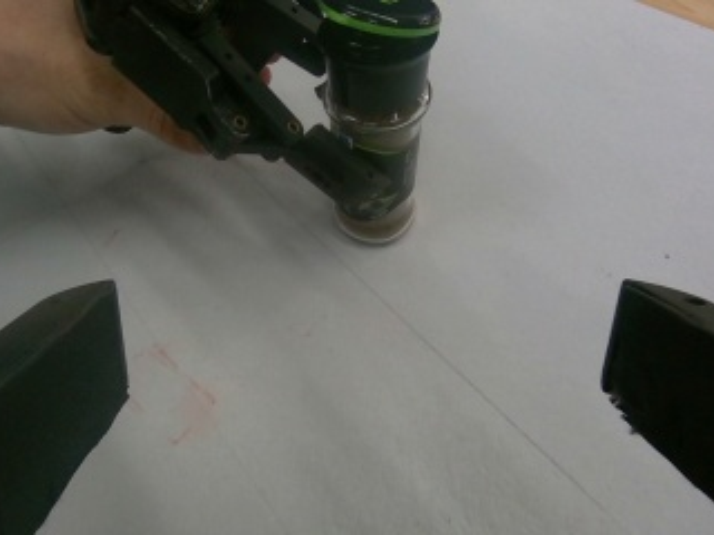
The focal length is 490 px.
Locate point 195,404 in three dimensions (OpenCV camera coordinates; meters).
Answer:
(-0.068, 0.058, 0.199)

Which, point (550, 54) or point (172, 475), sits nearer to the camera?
point (172, 475)

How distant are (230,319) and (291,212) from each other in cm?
6.7

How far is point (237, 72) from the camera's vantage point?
0.167 meters

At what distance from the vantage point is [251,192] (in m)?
0.263

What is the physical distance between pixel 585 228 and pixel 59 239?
271 mm

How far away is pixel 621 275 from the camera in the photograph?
0.233 metres

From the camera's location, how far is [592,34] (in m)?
0.334

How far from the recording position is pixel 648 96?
0.981 feet

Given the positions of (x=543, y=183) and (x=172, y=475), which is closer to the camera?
(x=172, y=475)

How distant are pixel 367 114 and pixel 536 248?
0.376 ft

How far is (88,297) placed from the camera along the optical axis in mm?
76

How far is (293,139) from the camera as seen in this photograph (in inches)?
6.99

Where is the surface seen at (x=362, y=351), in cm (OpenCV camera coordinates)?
(0.2, 3.7, 21.3)

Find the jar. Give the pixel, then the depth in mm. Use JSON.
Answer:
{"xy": [380, 123], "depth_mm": 178}

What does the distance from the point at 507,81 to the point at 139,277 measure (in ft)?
0.810

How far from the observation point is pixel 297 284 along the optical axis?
0.758 feet

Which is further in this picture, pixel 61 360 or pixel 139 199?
pixel 139 199
